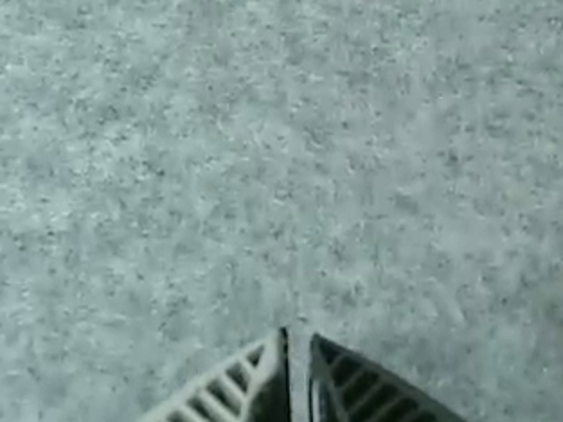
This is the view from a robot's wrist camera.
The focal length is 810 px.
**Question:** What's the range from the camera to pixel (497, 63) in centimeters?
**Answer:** 20.9 centimeters.

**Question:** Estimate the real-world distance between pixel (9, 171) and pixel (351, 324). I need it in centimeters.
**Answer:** 8.8 centimeters.

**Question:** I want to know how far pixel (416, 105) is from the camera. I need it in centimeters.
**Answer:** 20.4 centimeters.

